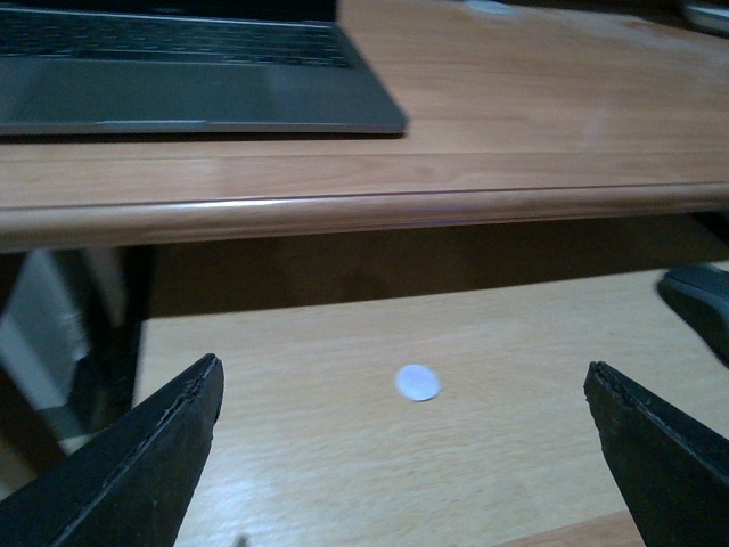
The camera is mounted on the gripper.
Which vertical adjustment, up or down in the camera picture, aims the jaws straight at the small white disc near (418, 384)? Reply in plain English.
Go down.
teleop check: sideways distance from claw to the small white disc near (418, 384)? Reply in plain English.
My estimate is 23 millimetres right.
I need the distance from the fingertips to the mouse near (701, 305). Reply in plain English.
Around 325 millimetres to the mouse near (701, 305).
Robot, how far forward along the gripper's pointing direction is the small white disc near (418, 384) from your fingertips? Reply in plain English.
Close to 122 millimetres.
